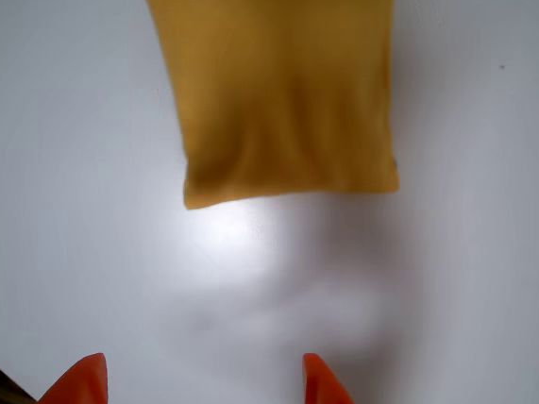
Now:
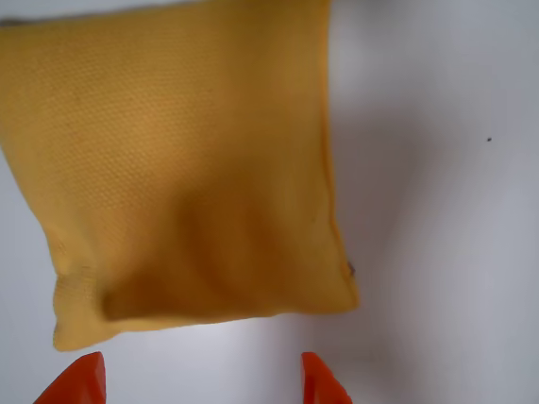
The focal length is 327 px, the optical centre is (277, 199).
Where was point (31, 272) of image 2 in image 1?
[137, 161]
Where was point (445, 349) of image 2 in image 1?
[444, 240]
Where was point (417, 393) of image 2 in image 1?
[421, 277]
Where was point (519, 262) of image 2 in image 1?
[505, 170]
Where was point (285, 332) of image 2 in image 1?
[324, 220]
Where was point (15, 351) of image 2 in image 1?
[115, 229]
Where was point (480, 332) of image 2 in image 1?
[472, 227]
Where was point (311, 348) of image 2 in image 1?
[343, 234]
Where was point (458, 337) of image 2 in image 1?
[455, 231]
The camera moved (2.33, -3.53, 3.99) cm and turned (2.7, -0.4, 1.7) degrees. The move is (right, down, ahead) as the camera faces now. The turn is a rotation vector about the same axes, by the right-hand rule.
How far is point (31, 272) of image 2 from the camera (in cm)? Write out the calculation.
Same point in image 1: (137, 161)
Lens distortion: small
With the camera's turn undone = (137, 161) rotated by (-2.7, 0.4, -1.7) degrees = (139, 181)
Shift in x = 139 - 31 = 108 px
Pixels from centre = 139 - 277 = -138 px
Depth = (focal length × move right - pixels from centre × move ahead) / shift = (327 × 2.33 - (-138) × 3.99) / 108 = (761.91 - (-550.62)) / 108 = 1312.53 / 108 = 12.2 cm
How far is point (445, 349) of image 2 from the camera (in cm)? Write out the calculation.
Same point in image 1: (444, 240)
Lens distortion: small
With the camera's turn undone = (444, 240) rotated by (-2.7, 0.4, -1.7) degrees = (449, 251)
Shift in y = 251 - 349 = -98 px
Pixels from centre = 251 - 199 = 52 px
Depth = (focal length × move down - pixels from centre × move ahead) / shift = (327 × (-3.53) - 52 × 3.99) / (-98) = (-1154.31 - 207.48) / (-98) = -1361.79 / (-98) = 13.9 cm
